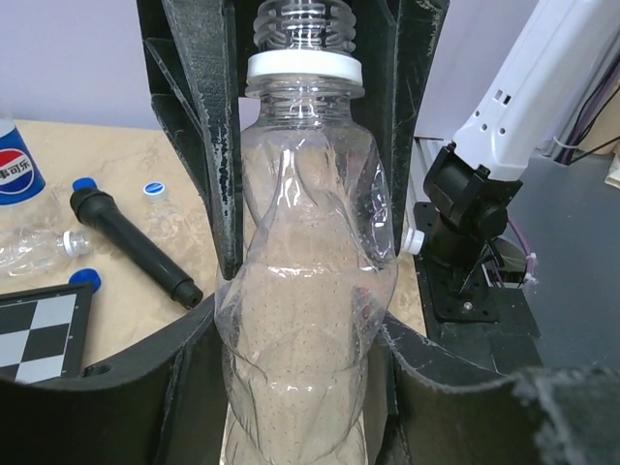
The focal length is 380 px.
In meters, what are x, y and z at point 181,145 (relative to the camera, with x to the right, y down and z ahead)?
(-0.046, -0.030, 0.127)

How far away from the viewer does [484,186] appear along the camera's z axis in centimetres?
35.7

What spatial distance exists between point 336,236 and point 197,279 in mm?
387

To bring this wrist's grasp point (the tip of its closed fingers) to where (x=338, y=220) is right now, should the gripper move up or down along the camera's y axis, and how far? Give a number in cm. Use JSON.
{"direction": "up", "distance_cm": 2.8}

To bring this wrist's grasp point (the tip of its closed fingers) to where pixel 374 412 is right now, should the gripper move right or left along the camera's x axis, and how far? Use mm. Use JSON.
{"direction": "right", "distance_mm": 23}

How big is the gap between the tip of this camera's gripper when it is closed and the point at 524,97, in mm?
287

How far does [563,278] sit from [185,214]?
19.70 inches

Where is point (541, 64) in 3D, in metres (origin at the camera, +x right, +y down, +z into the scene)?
(0.182, -0.139, 0.303)

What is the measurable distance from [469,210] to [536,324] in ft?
0.524

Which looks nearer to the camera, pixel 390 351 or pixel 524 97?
pixel 390 351

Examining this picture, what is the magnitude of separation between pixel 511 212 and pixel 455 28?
29.3 cm

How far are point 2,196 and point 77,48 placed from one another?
33.3 cm

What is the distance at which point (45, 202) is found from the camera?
45.2 cm

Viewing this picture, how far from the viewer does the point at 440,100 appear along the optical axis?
645 mm

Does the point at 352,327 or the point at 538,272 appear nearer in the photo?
the point at 352,327

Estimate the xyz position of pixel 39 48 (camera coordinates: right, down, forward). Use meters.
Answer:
(-0.456, -0.307, 0.616)

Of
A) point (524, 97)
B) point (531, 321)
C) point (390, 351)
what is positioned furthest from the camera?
point (531, 321)

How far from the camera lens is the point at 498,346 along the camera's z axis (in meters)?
0.396

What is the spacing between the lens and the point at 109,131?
2.183 feet

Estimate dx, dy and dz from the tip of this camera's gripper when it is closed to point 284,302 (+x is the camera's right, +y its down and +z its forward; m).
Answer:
(0.001, -0.009, -0.062)

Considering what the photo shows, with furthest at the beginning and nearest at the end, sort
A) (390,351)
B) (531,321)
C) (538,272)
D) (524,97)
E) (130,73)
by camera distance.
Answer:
1. (130,73)
2. (538,272)
3. (531,321)
4. (524,97)
5. (390,351)

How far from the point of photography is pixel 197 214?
1.717ft

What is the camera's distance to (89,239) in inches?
18.78

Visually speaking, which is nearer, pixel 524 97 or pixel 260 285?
pixel 260 285

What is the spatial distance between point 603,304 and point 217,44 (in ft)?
1.719

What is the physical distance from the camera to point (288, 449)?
0.299ft

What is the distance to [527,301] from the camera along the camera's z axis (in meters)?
0.440
